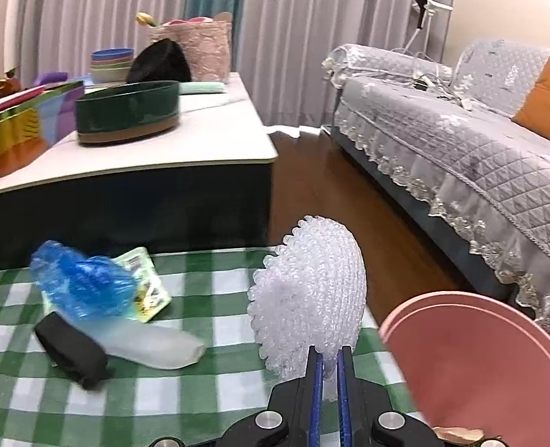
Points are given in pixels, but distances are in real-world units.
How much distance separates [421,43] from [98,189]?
218.9 cm

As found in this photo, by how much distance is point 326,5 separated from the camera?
172.5cm

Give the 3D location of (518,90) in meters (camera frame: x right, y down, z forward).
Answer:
(1.065, -0.672, 1.128)

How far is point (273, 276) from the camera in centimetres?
12.8

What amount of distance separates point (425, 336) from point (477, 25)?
210.3 centimetres

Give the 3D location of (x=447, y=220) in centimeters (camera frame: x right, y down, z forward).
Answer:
(44.3, -1.8, 77.3)

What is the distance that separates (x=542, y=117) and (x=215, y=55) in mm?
1120

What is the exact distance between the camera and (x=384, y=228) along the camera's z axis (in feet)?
3.39

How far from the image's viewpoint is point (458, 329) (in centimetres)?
35.2

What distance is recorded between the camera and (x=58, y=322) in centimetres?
20.3

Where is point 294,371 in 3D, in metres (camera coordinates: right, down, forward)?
(0.006, 0.056, 0.118)

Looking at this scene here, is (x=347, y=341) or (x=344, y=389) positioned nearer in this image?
(x=344, y=389)

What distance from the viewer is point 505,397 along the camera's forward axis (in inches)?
12.28

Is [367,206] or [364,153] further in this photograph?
[364,153]

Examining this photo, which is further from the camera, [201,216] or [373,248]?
[373,248]

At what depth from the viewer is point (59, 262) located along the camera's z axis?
0.697 feet

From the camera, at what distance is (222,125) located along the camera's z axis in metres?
0.42

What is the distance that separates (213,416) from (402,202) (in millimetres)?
989

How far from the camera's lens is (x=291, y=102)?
79.74 inches

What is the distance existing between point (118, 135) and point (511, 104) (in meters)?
1.56

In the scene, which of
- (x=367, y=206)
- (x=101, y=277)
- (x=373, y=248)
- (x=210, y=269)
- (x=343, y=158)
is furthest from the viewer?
(x=343, y=158)

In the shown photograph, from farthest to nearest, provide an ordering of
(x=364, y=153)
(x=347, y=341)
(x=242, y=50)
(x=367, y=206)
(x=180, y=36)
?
(x=242, y=50) > (x=364, y=153) > (x=367, y=206) > (x=180, y=36) > (x=347, y=341)

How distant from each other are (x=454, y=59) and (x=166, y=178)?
7.360ft
